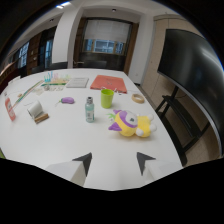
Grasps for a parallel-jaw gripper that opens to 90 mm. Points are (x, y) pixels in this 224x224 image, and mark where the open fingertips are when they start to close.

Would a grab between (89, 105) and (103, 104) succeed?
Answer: No

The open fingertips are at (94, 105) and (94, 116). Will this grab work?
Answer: No

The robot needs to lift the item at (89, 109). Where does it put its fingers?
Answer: [[80, 104], [98, 105]]

